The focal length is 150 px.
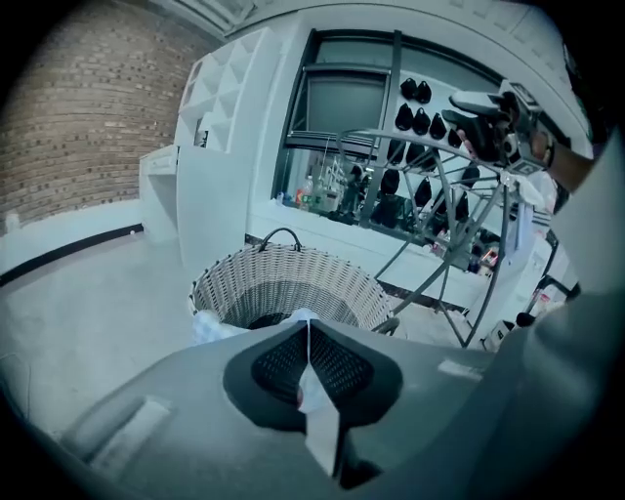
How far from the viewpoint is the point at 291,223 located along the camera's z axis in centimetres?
117.7

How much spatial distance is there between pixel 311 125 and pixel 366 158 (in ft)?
2.590

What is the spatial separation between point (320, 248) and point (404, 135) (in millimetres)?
914

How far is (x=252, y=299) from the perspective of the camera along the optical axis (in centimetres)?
45.4

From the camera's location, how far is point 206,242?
91.6 centimetres

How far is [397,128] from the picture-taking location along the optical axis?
98.5cm

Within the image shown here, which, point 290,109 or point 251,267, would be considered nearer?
point 251,267

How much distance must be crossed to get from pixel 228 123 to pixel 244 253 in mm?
1050

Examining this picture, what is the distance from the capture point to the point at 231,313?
1.193 ft

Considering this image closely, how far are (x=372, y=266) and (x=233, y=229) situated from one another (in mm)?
1139

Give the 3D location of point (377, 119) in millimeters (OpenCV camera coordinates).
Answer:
(665, -1241, 1109)

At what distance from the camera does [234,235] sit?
117.8cm

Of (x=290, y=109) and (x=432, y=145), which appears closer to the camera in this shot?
(x=432, y=145)

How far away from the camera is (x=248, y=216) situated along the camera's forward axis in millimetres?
1318

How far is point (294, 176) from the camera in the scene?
1599 mm

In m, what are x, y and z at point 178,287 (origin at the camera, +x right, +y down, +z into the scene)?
(-0.781, 0.246, 0.698)

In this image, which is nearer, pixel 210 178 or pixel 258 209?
pixel 210 178

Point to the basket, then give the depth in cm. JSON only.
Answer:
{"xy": [293, 280], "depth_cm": 53.0}
